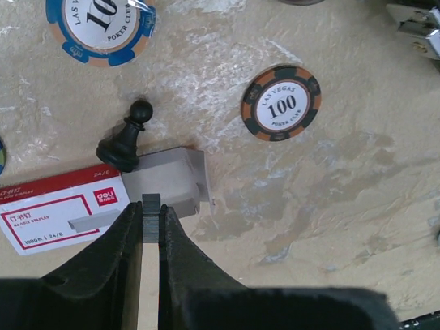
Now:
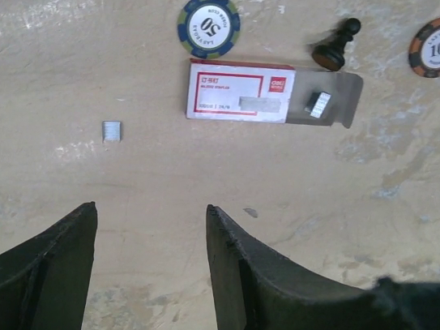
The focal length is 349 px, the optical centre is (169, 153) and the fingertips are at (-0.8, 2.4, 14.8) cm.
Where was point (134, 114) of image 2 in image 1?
out of view
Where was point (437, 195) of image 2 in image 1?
[338, 245]
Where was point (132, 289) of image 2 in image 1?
out of view
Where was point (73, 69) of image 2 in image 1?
out of view
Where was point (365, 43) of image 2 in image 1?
[179, 121]
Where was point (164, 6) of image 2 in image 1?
out of view
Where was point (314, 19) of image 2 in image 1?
[96, 111]
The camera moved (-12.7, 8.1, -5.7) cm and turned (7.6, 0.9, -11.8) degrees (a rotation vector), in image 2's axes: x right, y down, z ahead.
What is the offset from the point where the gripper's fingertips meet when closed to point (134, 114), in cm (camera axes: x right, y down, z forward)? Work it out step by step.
Same point in image 1: out of view, so can't triangulate
Depth by eye ≈ 24.5 cm
Right of the camera = (x - centre x) · depth / focal length = (134 - 169) · 24.5 / 349 = -2.5 cm
Down from the camera = (y - centre y) · depth / focal length = (114 - 153) · 24.5 / 349 = -2.7 cm
From the fingertips = (right, down, depth) - fingertips = (-2.5, -2.7, 24.5) - (-0.8, 2.4, 14.8) = (-1.7, -5.1, 9.7) cm
Would the fingertips close on that exact spot? no
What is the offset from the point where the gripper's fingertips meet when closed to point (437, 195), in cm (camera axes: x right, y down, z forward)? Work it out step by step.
Same point in image 1: (338, 245)
Lens distortion: small
With the camera's turn undone = (338, 245) rotated by (-7.6, -0.9, 11.8) degrees = (312, 330)
Disparity in y = 330 - 195 = 135 px
Pixels from centre = 330 - 153 = 177 px
Depth = (focal length · move down - pixels from centre · move ahead) / disparity = (349 · 8.1 - 177 · (-5.7)) / 135 = (2826.9 - (-1008.9)) / 135 = 3835.8 / 135 = 28.4 cm
Right of the camera ≈ 22.1 cm
Down from the camera ≈ 3.4 cm
From the fingertips = (right, down, depth) - fingertips = (22.1, 3.4, 28.4) - (-0.8, 2.4, 14.8) = (22.9, 1.0, 13.6) cm
Would the fingertips close on that exact spot? no
